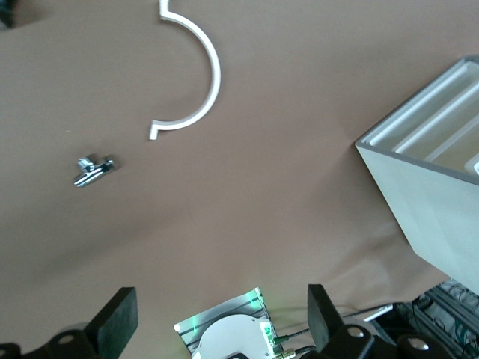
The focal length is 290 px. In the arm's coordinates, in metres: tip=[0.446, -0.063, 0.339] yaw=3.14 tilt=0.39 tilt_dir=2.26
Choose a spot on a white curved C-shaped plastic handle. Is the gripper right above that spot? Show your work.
White curved C-shaped plastic handle: pixel (168, 16)
Spot straight below the gripper: (181, 145)
Offset right in the image ≈ 0.000 m
Offset up in the image ≈ 0.185 m
Image right, in the arm's axes = (cos(yaw), sin(yaw)) = (cos(3.14), sin(3.14)) = (-1.000, 0.002)
Image up, in the arm's axes = (-sin(yaw), cos(yaw)) = (-0.002, -1.000)
Move = offset right × image right + offset up × image up = 0.000 × (-1.000, 0.002) + 0.185 × (-0.002, -1.000) = (0.000, -0.185) m
New position = tip + move = (0.446, -0.063) + (0.000, -0.185) = (0.446, -0.248) m
Distance to move = √(0.000² + (-0.185)²) = 0.185 m
Lined up (within 0.02 m)? 0.185 ≥ 0.02, so no
